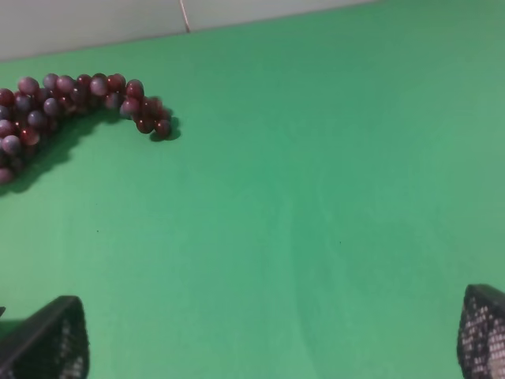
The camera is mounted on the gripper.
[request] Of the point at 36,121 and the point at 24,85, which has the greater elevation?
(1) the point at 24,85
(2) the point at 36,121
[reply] (1)
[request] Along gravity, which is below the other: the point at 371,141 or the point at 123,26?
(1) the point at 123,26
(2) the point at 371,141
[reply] (2)
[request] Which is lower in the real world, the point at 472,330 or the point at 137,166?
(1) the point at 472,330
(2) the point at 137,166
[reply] (2)
